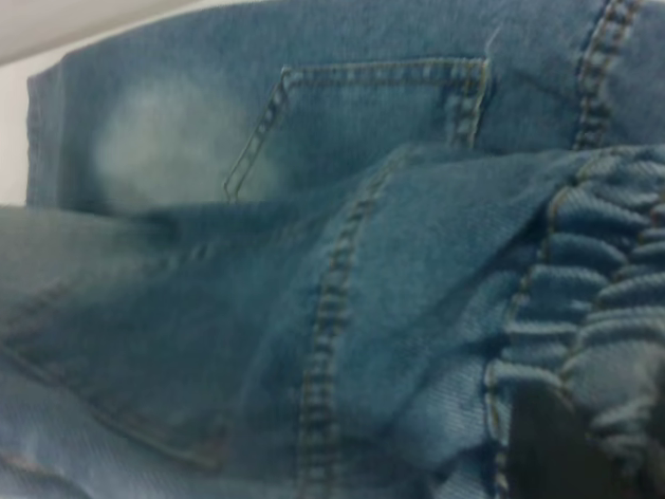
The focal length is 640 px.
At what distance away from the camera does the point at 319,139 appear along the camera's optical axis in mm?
319

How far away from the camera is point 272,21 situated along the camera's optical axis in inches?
13.57

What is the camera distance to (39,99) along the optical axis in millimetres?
499

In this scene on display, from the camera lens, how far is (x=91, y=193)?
1.455 feet

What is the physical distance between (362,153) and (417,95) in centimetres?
3.7

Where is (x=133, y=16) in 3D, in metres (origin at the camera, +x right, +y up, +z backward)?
(-0.138, 0.163, -0.453)

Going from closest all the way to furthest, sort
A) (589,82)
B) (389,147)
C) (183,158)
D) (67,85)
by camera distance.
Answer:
(589,82) → (389,147) → (183,158) → (67,85)

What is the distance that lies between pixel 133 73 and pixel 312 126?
0.521ft

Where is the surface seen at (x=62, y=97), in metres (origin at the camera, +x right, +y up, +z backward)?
(-0.195, 0.110, -0.468)

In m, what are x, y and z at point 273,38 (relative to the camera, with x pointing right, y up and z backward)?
(-0.031, 0.112, -0.343)

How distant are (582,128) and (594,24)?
0.122 feet

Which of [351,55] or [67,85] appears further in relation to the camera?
[67,85]

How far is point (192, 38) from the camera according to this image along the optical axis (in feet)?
1.26

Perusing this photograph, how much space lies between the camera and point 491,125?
0.26 meters

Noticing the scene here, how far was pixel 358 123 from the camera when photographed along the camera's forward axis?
11.96 inches

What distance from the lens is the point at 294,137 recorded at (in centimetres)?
33.0

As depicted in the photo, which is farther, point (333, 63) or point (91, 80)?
point (91, 80)

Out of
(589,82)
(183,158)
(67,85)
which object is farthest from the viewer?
(67,85)

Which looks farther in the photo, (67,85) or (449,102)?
(67,85)

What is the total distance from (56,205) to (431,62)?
31.1cm

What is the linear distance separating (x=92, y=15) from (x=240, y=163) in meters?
0.23

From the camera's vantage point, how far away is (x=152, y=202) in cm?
40.2
